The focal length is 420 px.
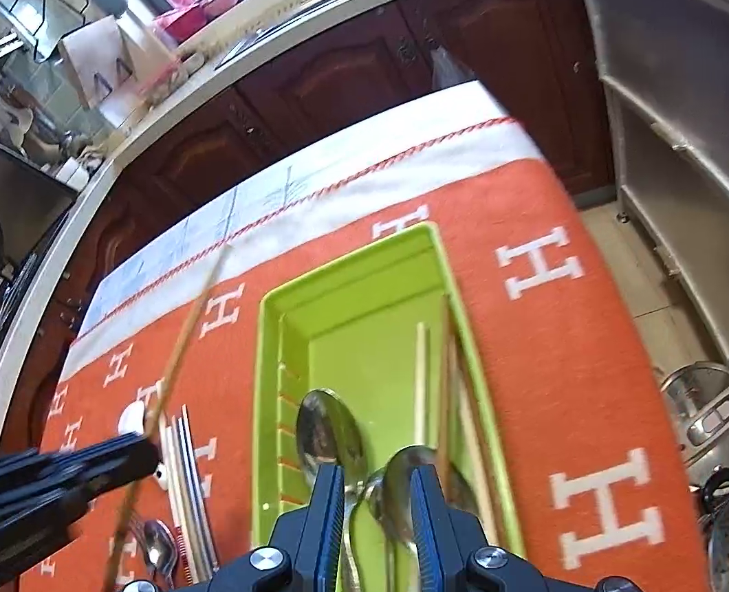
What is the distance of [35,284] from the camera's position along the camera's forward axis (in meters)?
0.58

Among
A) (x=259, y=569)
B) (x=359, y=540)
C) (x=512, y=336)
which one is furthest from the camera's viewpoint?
(x=512, y=336)

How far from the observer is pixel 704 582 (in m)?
0.10

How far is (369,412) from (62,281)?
2.322ft

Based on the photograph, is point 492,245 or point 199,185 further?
point 199,185

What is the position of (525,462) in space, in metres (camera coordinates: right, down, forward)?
(0.076, 0.076, 0.176)

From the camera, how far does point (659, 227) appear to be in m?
0.79

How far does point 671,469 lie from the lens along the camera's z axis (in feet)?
0.46

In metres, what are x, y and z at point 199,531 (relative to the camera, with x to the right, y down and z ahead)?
(-0.112, 0.150, 0.232)

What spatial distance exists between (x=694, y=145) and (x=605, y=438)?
2.055 feet

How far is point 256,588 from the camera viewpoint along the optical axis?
6.1cm

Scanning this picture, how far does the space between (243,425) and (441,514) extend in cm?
21.8

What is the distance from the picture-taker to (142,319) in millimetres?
453

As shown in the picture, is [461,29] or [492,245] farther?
[461,29]

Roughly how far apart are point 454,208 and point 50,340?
679 millimetres

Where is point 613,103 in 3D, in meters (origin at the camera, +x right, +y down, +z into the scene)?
(0.536, -0.459, 0.755)

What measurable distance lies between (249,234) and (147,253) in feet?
0.86

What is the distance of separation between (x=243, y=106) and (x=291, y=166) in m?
0.45

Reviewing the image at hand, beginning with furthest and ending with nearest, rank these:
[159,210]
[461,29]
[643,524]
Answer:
[159,210] > [461,29] > [643,524]

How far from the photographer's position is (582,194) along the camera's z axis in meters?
1.02

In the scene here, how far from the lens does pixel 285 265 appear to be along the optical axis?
36.3cm

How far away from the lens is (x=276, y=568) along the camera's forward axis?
67 mm

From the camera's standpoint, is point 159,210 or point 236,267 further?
point 159,210
